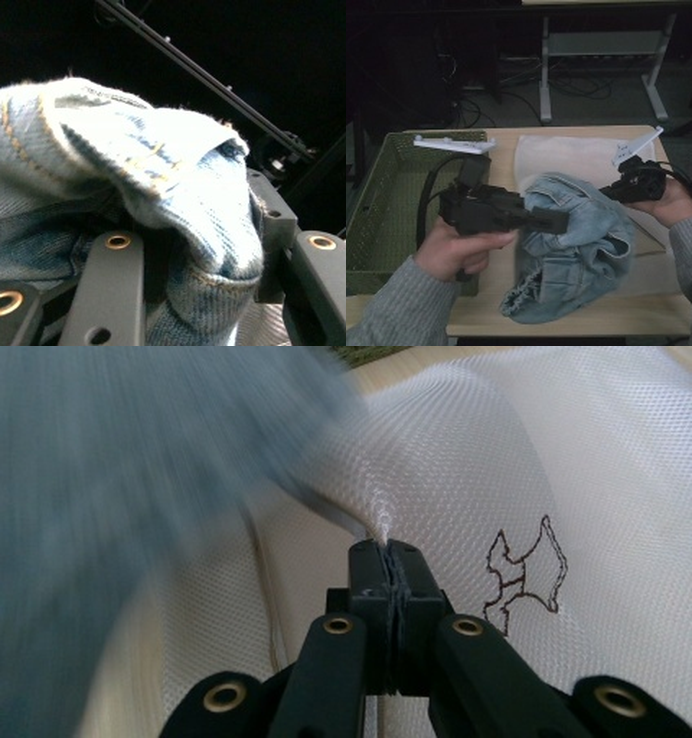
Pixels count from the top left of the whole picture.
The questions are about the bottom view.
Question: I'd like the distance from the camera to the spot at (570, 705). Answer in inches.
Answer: 2.2 in.

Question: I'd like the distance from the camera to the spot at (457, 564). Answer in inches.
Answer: 5.7 in.

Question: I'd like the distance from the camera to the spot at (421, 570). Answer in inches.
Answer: 3.4 in.

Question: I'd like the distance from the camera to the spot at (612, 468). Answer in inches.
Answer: 8.0 in.

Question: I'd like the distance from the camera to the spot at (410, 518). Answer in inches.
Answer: 5.4 in.

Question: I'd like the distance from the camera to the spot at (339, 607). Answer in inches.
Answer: 3.2 in.

